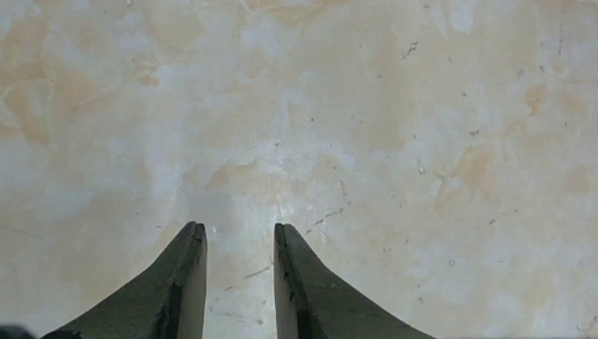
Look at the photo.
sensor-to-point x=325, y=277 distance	10.7 centimetres
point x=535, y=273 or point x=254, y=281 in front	point x=254, y=281
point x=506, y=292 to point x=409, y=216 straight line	6.6 centimetres
